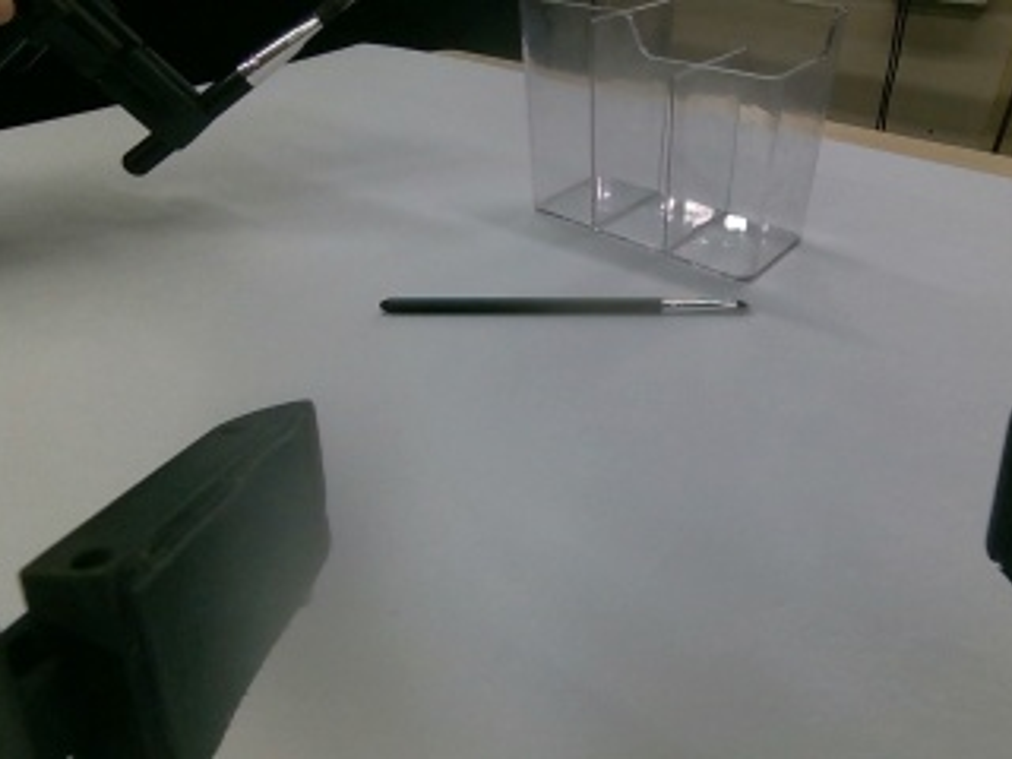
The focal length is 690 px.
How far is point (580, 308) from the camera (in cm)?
27.8
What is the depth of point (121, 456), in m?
0.216
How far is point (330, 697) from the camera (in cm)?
15.5
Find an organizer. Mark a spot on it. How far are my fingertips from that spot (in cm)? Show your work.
Where the fingertips would meet: pixel (647, 417), depth ≈ 11.2 cm
Organizer: pixel (681, 86), depth ≈ 26.5 cm
Ahead = object depth - fingertip depth = 26.5 - 11.2 = 15.3 cm
Right of the fingertips ≈ 2.5 cm
Down from the fingertips ≈ -11.9 cm
Total distance = sqrt(ahead^2 + right^2 + down^2) = sqrt(15.3^2 + 2.5^2 + (-11.9)^2) = 19.5 cm
